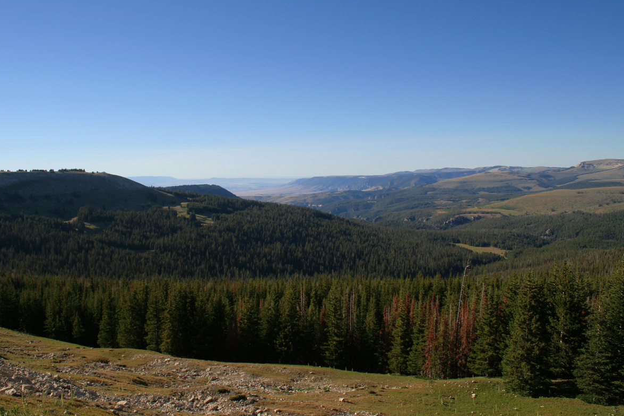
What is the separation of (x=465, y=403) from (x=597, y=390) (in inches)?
520

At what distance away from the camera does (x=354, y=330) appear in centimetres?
6745

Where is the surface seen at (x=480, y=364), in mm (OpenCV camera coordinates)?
(25922, 24168, 52570)

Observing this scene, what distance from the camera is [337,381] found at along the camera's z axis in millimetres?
47799

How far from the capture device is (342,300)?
2817 inches

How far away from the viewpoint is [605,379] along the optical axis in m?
35.4

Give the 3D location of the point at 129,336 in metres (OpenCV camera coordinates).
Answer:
(-38.34, 27.06, 71.34)

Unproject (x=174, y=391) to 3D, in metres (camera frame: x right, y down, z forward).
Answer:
(-14.82, 19.85, 36.67)

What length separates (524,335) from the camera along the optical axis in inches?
1644

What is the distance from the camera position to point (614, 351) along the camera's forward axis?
36.7 metres

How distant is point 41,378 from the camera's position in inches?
1168

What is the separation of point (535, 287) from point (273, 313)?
43.7 metres

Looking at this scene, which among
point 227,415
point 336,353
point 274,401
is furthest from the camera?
point 336,353

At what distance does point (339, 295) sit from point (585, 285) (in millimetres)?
41596

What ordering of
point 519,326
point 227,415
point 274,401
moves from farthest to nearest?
point 519,326
point 274,401
point 227,415

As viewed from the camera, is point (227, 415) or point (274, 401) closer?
point (227, 415)

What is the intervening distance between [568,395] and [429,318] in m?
21.7

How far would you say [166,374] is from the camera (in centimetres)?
4661

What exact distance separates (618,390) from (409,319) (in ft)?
104

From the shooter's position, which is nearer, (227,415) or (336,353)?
(227,415)

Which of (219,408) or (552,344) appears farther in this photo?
(552,344)

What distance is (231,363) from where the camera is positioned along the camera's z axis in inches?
2123

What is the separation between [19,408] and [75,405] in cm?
496
